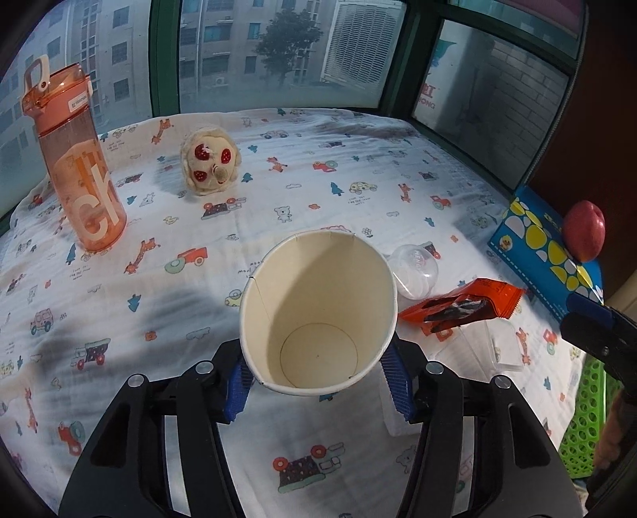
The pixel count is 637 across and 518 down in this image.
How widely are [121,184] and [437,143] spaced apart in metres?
0.75

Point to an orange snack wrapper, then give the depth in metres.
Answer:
(462, 307), 0.163 metres

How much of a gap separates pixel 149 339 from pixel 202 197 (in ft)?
0.62

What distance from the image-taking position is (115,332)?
0.16 m

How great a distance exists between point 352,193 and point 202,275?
0.23m

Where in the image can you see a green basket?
(585, 418)

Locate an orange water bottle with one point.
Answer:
(80, 167)

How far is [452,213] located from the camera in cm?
35.5

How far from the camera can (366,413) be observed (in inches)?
6.28

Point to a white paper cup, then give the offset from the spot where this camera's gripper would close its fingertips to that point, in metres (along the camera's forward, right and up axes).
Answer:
(319, 314), offset (0.011, -0.001, 0.001)

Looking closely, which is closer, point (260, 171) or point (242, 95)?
point (260, 171)

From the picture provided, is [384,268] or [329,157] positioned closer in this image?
[384,268]

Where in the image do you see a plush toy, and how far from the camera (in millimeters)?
(209, 163), 247 millimeters

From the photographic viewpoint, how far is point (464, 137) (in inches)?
33.52

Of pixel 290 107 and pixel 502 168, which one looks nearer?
pixel 290 107

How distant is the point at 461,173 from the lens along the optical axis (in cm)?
47.6

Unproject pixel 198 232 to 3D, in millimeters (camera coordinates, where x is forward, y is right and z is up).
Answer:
(247, -135, 28)

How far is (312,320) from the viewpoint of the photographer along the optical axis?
0.14 meters

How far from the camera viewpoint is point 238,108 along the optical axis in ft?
1.42

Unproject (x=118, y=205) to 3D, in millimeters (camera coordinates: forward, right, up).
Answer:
(211, -237, 62)

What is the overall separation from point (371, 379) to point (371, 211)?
21.2 centimetres

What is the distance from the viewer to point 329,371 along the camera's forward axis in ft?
0.41
